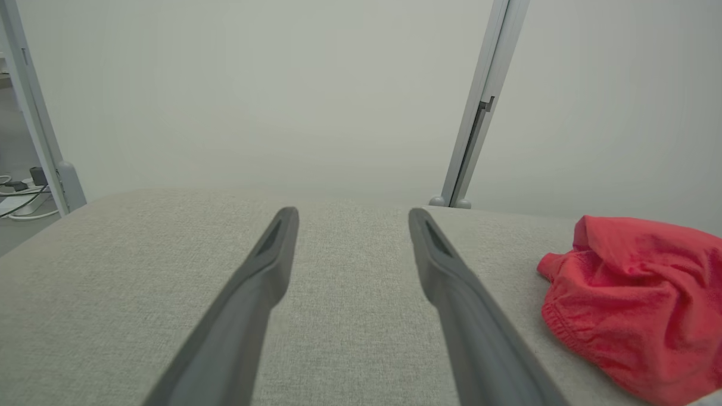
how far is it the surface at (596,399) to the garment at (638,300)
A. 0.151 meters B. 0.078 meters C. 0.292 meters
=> B
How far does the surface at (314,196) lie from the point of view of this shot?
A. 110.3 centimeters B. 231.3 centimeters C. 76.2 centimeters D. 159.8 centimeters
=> C
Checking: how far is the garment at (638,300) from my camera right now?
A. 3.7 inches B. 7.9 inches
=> B
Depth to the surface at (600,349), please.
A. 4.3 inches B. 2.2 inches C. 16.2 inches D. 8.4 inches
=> D
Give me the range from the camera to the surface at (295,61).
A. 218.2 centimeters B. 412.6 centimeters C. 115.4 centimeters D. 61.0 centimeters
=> D
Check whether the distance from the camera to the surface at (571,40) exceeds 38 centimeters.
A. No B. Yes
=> B
